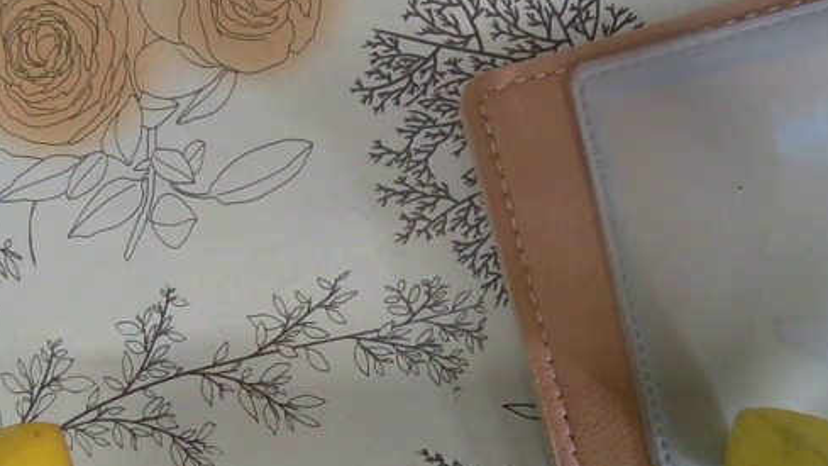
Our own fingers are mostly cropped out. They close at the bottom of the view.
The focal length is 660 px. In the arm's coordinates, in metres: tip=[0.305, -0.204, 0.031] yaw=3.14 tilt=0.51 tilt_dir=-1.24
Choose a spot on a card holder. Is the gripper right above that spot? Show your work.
Card holder: pixel (701, 180)
Where the gripper would land: (415, 414)
Offset right in the picture ~ 0.046 m
Offset up in the picture ~ 0.038 m
Picture right, in the arm's axes = (cos(yaw), sin(yaw)) = (cos(3.14), sin(3.14)) = (-1.000, 0.002)
Picture up, in the arm's axes = (-sin(yaw), cos(yaw)) = (-0.002, -1.000)
Move = offset right * picture right + offset up * picture up = 0.046 * (-1.000, 0.002) + 0.038 * (-0.002, -1.000) = (-0.046, -0.038) m
New position = tip + move = (0.305, -0.204) + (-0.046, -0.038) = (0.259, -0.242) m
Length of the move = sqrt((-0.046)**2 + (-0.038)**2) = 0.060 m
Lined up (within 0.02 m)? 0.060 >= 0.02, so no
